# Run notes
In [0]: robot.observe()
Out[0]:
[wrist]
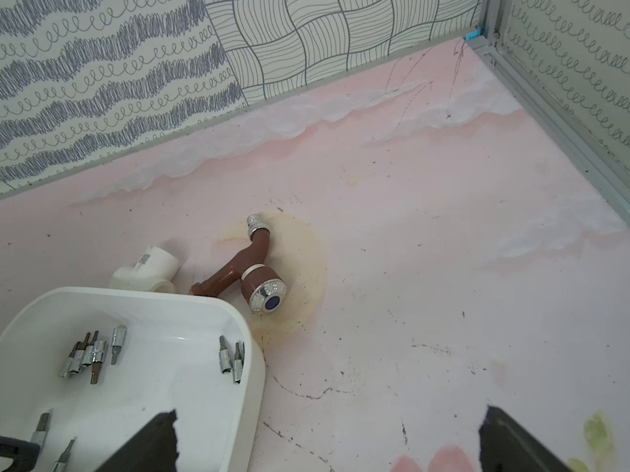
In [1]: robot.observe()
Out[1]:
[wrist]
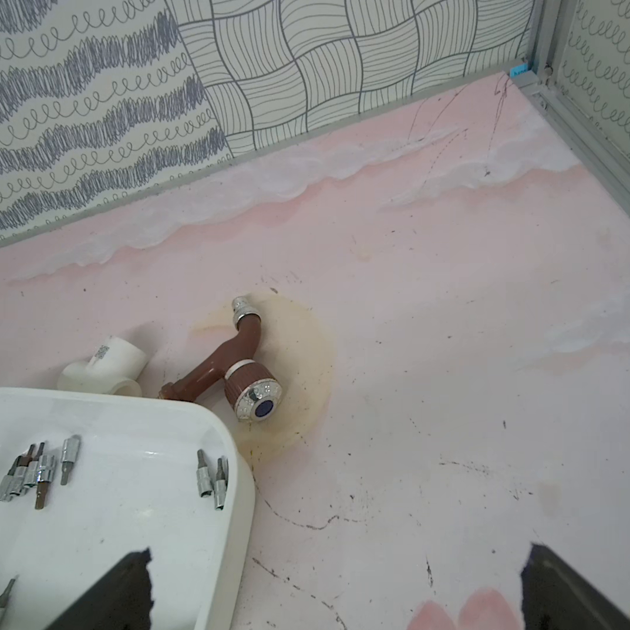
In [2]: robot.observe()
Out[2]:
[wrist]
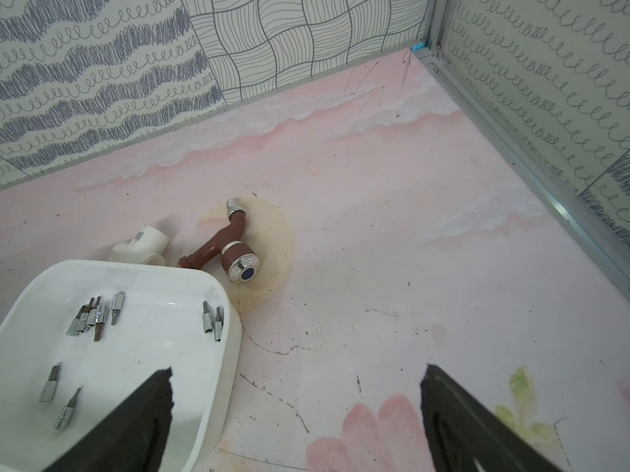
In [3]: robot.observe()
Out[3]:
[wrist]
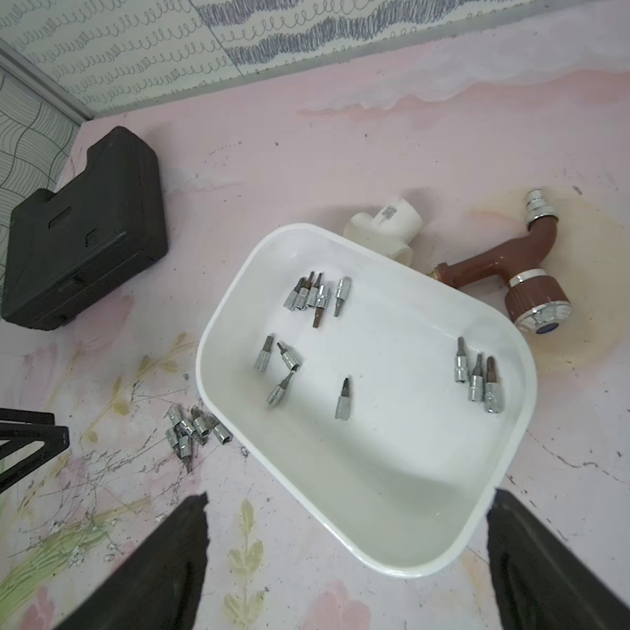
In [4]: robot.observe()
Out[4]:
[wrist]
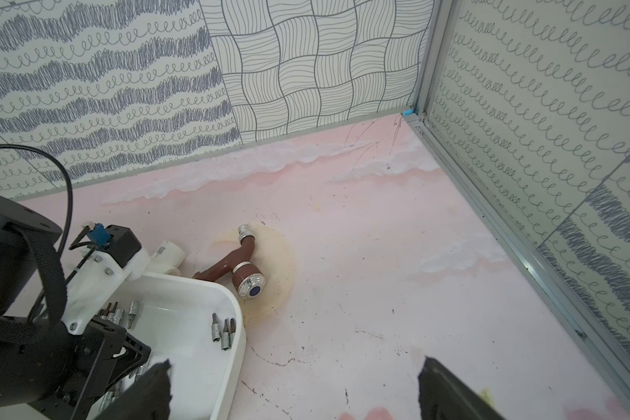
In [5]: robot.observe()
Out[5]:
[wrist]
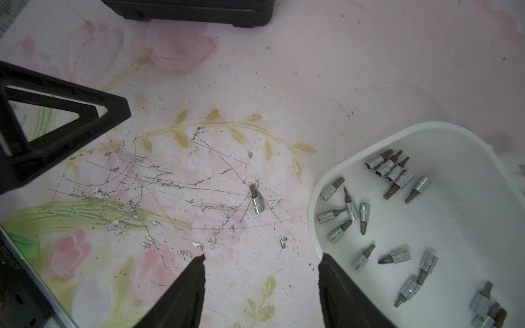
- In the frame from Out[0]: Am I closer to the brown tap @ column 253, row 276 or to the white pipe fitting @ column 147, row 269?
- That would be the brown tap.
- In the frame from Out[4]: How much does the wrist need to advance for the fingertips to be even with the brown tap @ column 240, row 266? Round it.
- 22 cm ahead.
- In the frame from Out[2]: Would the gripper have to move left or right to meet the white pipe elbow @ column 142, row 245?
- Hmm, left.
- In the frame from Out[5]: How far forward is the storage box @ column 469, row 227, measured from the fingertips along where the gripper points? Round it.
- The storage box @ column 469, row 227: 8 cm.
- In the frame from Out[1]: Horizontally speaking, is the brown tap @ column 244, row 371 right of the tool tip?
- no
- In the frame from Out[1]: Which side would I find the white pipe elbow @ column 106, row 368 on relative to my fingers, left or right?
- Should be left.
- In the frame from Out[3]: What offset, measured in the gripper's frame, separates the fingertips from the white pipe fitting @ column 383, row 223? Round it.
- Go 3 cm right, 1 cm up and 24 cm forward.
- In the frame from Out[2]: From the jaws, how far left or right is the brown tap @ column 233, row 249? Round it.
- 7 cm left to line up with the brown tap @ column 233, row 249.
